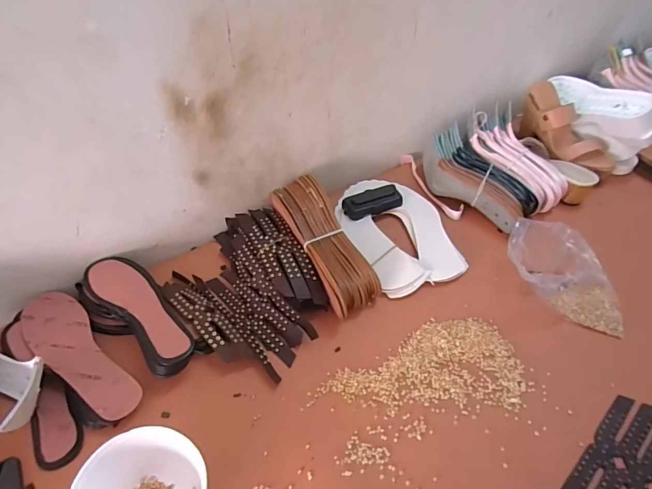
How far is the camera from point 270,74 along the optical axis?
0.576 m

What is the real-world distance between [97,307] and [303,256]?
0.302m

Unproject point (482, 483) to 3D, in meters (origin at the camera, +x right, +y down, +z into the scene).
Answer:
(0.178, 0.272, 0.465)

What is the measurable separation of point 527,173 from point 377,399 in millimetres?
498

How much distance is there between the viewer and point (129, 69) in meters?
0.480

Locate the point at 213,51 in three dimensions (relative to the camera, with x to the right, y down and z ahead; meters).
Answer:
(-0.142, -0.244, 0.516)

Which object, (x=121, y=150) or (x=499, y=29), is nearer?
(x=121, y=150)

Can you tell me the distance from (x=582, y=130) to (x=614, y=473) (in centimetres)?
65.5

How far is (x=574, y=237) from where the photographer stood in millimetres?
599

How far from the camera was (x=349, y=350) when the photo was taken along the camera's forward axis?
0.575 metres

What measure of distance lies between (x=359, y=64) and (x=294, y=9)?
14.2cm

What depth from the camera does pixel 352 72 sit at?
0.645 meters

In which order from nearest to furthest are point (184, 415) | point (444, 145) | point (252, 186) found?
point (184, 415)
point (252, 186)
point (444, 145)

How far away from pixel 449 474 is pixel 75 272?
0.574 m

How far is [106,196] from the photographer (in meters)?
0.563

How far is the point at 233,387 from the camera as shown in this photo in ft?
1.761

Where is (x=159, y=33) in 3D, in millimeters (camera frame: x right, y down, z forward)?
(-193, -244, 474)

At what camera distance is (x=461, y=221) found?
726mm

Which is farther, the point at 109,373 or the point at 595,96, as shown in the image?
the point at 595,96

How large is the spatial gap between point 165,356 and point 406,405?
310 millimetres

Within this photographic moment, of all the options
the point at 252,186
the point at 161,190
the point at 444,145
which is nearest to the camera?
the point at 161,190

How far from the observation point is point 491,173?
733 millimetres

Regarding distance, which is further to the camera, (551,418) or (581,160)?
(581,160)
